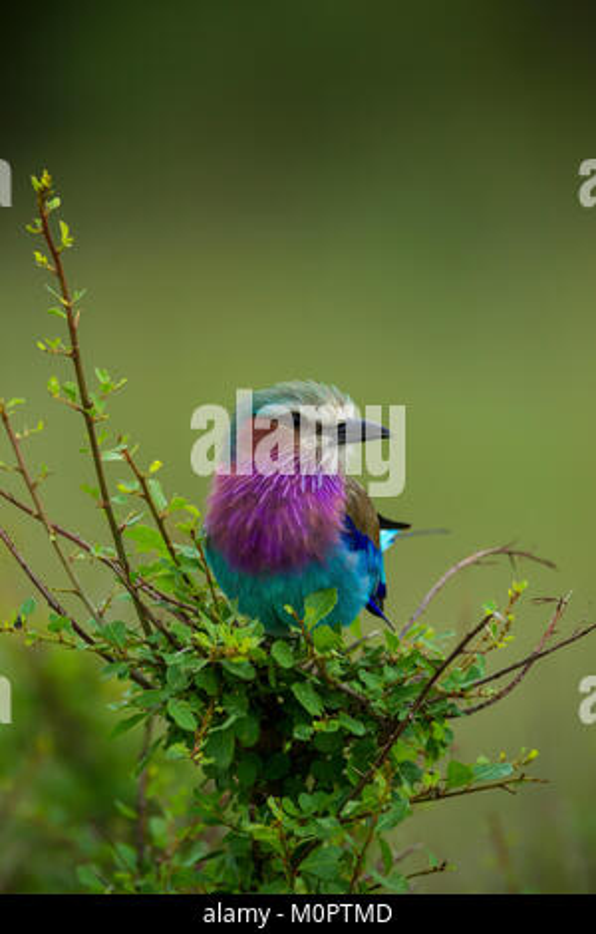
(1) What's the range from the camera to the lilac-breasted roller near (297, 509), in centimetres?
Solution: 118.2 cm
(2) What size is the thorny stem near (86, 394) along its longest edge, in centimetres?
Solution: 25.6 cm
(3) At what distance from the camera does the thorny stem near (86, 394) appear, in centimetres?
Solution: 104.0 cm
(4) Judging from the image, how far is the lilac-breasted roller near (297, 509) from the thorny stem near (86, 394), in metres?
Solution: 0.199 m
